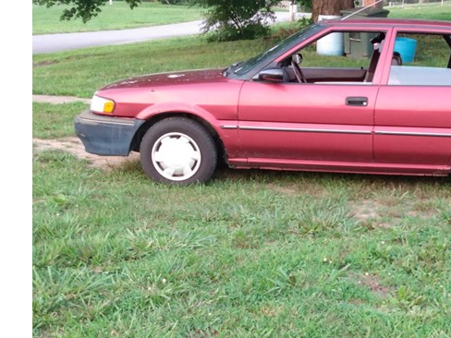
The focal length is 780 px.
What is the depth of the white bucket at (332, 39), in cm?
469.1
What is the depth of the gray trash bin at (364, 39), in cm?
467.2
